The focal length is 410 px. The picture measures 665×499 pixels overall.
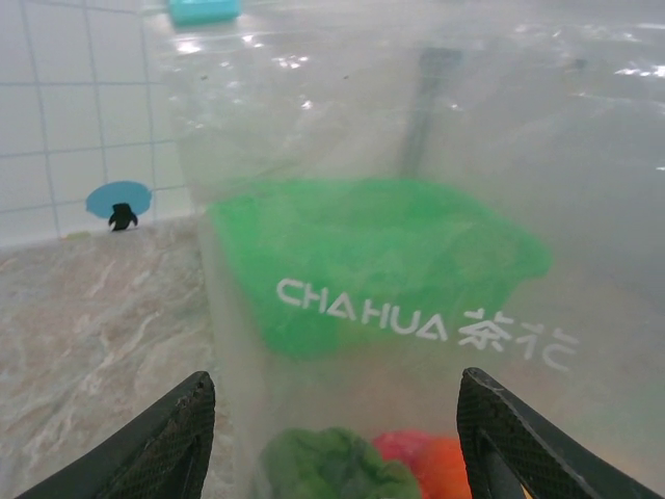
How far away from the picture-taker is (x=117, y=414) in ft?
1.076

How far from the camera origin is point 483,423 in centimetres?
8.0

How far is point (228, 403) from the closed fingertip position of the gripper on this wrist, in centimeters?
29.0

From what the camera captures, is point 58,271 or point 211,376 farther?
point 58,271

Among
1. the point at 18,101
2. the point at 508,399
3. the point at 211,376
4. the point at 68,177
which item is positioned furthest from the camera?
the point at 68,177

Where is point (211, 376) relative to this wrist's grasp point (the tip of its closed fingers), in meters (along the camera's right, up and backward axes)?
(-0.112, -0.083, -0.279)

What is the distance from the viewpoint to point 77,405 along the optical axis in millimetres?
329

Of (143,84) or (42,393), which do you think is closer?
(42,393)

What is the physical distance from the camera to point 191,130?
0.607m

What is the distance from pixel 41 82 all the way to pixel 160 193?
0.677ft

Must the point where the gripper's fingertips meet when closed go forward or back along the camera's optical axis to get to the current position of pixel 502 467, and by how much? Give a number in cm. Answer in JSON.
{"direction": "back", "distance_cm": 1.7}

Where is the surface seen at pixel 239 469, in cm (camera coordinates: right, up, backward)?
(-6.9, -16.3, -30.3)

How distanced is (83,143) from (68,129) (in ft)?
0.081

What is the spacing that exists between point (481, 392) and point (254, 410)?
30.9 centimetres

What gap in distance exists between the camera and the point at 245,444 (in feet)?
1.059

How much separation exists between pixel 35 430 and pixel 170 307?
0.169 m

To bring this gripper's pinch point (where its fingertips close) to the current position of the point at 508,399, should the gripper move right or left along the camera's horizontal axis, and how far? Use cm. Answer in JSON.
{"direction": "right", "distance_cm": 3.2}

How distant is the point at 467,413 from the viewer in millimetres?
90

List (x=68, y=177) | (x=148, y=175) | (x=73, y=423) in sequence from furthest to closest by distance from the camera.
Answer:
1. (x=148, y=175)
2. (x=68, y=177)
3. (x=73, y=423)

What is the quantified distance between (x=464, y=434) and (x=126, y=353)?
0.373 meters

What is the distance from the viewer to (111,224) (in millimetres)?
606

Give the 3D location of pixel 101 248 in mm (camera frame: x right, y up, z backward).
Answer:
(-302, 3, -531)

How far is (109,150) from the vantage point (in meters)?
0.558

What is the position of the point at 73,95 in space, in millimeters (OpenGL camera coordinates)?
(-322, 195, -503)

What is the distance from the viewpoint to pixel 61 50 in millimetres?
476

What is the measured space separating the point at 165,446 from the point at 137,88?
58.7 cm

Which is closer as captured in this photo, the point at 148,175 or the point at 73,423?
the point at 73,423
